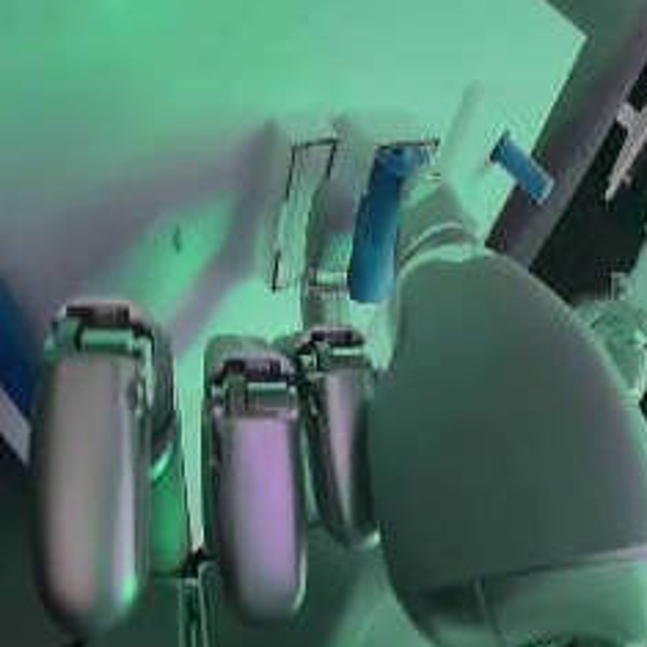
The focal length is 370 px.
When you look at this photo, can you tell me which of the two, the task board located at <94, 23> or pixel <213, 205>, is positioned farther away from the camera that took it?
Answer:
pixel <213, 205>
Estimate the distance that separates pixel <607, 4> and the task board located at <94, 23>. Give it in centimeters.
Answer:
about 37.8 centimeters
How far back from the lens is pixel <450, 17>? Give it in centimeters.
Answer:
about 13.6 centimeters
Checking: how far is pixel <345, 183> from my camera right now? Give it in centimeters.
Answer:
about 13.6 centimeters
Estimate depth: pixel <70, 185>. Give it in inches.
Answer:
about 3.5 inches
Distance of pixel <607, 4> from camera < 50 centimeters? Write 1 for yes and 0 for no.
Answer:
1
